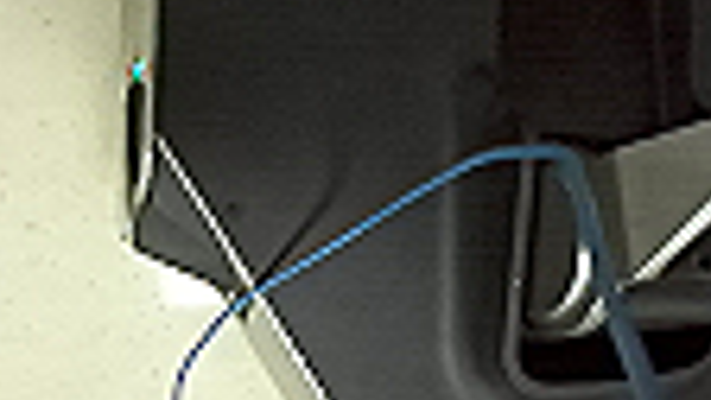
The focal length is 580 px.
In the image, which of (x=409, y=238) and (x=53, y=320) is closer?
(x=409, y=238)

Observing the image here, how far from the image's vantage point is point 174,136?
34.1 centimetres

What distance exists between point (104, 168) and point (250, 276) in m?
0.346

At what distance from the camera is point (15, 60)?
0.593 meters

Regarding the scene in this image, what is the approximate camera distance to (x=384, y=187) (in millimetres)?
371

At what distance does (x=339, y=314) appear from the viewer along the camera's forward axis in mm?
365

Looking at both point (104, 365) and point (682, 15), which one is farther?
point (104, 365)

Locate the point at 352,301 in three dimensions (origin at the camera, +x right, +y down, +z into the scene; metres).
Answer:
(-0.001, 0.065, 0.367)

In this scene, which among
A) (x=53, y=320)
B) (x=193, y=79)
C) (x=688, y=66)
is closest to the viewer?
(x=193, y=79)

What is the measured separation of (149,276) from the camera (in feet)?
2.133

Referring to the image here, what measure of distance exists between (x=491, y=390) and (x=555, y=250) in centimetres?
11.5

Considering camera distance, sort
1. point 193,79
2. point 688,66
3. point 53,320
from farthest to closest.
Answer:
point 53,320 > point 688,66 > point 193,79

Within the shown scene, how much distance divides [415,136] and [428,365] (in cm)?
15.3

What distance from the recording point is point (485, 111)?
38.8cm

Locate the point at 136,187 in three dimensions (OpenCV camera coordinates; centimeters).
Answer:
(-13.3, -0.8, 36.9)

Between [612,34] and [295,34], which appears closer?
[295,34]

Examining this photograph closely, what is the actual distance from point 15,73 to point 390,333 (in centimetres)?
46.3

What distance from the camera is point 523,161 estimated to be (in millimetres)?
356

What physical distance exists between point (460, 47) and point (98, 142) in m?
0.409

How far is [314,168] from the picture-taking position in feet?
1.184

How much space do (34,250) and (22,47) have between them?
0.201m

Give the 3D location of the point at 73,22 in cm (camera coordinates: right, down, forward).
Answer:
(-27.6, -17.5, 60.1)

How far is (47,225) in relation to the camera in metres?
0.618
